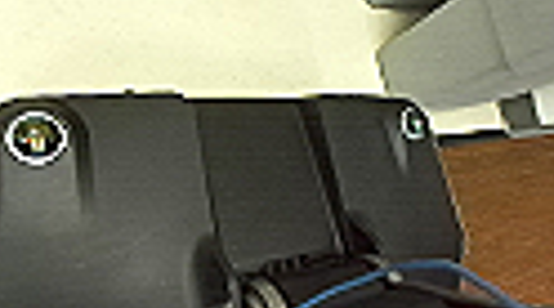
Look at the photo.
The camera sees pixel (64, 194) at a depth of 44.1 cm.
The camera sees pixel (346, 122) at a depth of 62.9 cm.
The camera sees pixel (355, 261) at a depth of 49.0 cm.
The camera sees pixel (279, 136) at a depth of 61.5 cm.
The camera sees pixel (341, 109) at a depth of 63.2 cm.
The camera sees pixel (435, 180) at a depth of 68.7 cm.
